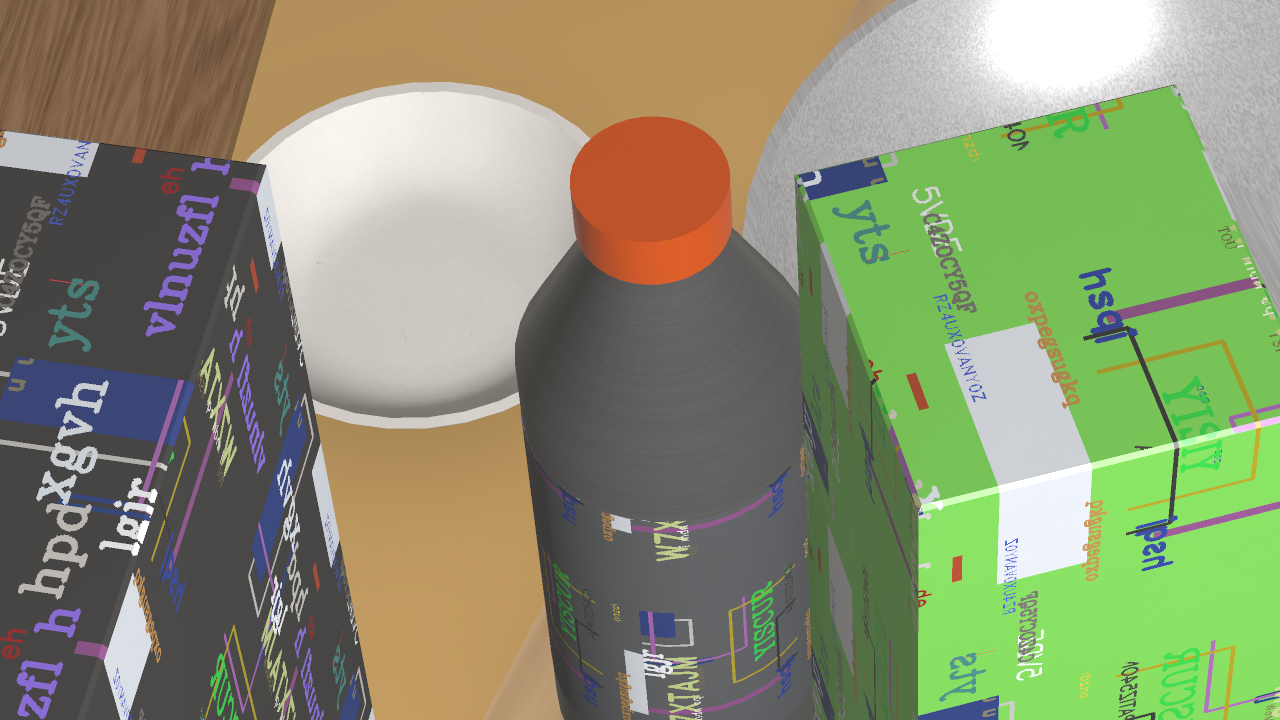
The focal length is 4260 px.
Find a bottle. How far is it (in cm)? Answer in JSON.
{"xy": [667, 445], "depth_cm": 81.9}
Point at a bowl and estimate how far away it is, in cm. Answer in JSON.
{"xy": [419, 245], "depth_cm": 101.1}
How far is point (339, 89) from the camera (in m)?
1.046
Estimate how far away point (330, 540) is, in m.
0.749
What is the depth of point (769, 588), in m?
0.868
